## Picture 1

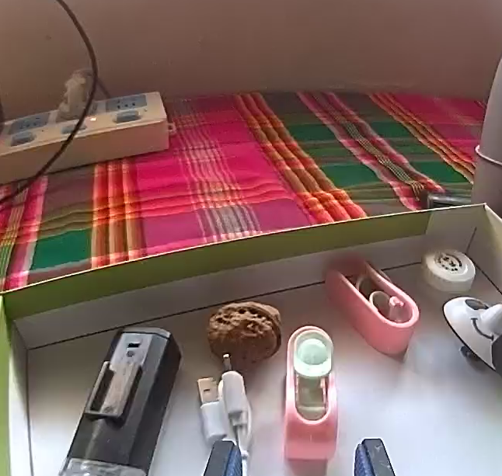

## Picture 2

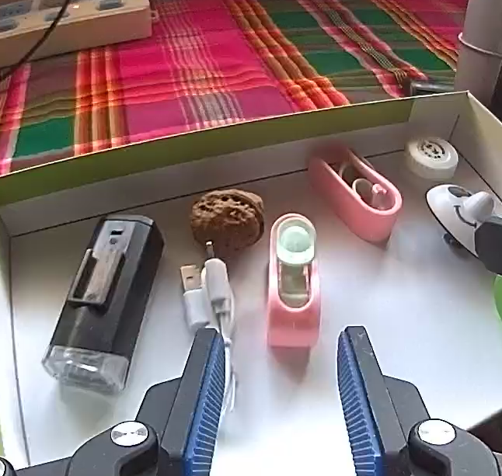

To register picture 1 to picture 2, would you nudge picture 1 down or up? Up
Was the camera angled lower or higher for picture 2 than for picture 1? Lower
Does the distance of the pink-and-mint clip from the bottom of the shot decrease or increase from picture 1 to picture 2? Increase
